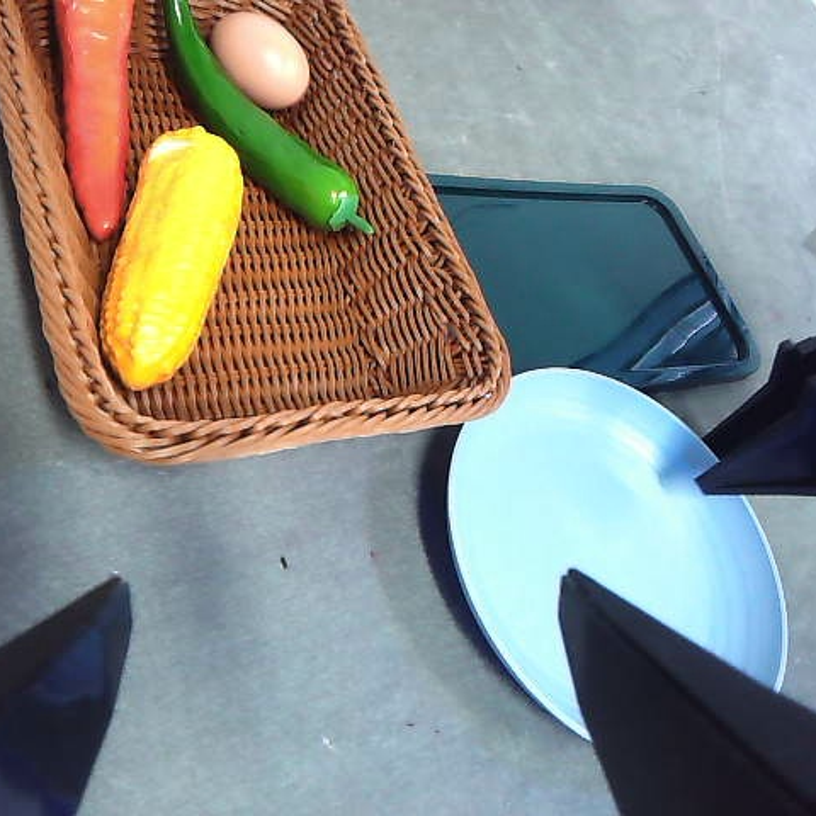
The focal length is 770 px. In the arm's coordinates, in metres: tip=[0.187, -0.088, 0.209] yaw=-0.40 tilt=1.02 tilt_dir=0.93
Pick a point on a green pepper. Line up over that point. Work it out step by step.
Green pepper: at (266, 135)
Where the gripper would land: (151, 795)
Gap right in the picture ≈ 0.007 m
Gap up in the picture ≈ 0.302 m
Picture right, in the arm's axes = (cos(yaw), sin(yaw)) = (cos(-0.40), sin(-0.40)) = (0.921, -0.389)
Picture up, in the arm's axes = (-sin(yaw), cos(yaw)) = (0.389, 0.921)
Move = gap right * picture right + gap up * picture up = 0.007 * (0.921, -0.389) + 0.302 * (0.389, 0.921) = (0.124, 0.275) m
New position = tip + move = (0.187, -0.088) + (0.124, 0.275) = (0.311, 0.187) m
Length of the move = sqrt(0.124^2 + 0.275^2) = 0.302 m
Already lined up (within 0.02 m)? 0.302 >= 0.02, so no
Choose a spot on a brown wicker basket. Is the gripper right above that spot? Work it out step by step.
Brown wicker basket: at (283, 434)
Where the gripper would land: (151, 795)
Gap right in the picture ≈ 0.022 m
Gap up in the picture ≈ 0.113 m
Picture right, in the arm's axes = (cos(yaw), sin(yaw)) = (cos(-0.40), sin(-0.40)) = (0.921, -0.389)
Picture up, in the arm's axes = (-sin(yaw), cos(yaw)) = (0.389, 0.921)
Move = gap right * picture right + gap up * picture up = 0.022 * (0.921, -0.389) + 0.113 * (0.389, 0.921) = (0.064, 0.096) m
New position = tip + move = (0.187, -0.088) + (0.064, 0.096) = (0.251, 0.008) m
Length of the move = sqrt(0.064^2 + 0.096^2) = 0.115 m
Lined up (within 0.02 m)? 0.115 >= 0.02, so no
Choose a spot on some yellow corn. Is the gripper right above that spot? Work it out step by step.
Yellow corn: at (174, 255)
Where the gripper would land: (151, 795)
Gap right in the picture ≈ -0.029 m (measured in the arm's xy plane; from this camera angle, the point appears right of the landing spot)
Gap up in the picture ≈ 0.187 m
Picture right, in the arm's axes = (cos(yaw), sin(yaw)) = (cos(-0.40), sin(-0.40)) = (0.921, -0.389)
Picture up, in the arm's axes = (-sin(yaw), cos(yaw)) = (0.389, 0.921)
Move = gap right * picture right + gap up * picture up = -0.029 * (0.921, -0.389) + 0.187 * (0.389, 0.921) = (0.046, 0.184) m
New position = tip + move = (0.187, -0.088) + (0.046, 0.184) = (0.233, 0.096) m
Length of the move = sqrt(0.046^2 + 0.184^2) = 0.190 m
Lined up (within 0.02 m)? 0.190 >= 0.02, so no
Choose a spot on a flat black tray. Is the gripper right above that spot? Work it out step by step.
Flat black tray: at (575, 266)
Where the gripper would land: (151, 795)
Gap right in the picture ≈ 0.232 m
Gap up in the picture ≈ 0.328 m
Picture right, in the arm's axes = (cos(yaw), sin(yaw)) = (cos(-0.40), sin(-0.40)) = (0.921, -0.389)
Picture up, in the arm's axes = (-sin(yaw), cos(yaw)) = (0.389, 0.921)
Move = gap right * picture right + gap up * picture up = 0.232 * (0.921, -0.389) + 0.328 * (0.389, 0.921) = (0.341, 0.212) m
New position = tip + move = (0.187, -0.088) + (0.341, 0.212) = (0.528, 0.124) m
Length of the move = sqrt(0.341^2 + 0.212^2) = 0.402 m
Lined up (within 0.02 m)? 0.402 >= 0.02, so no
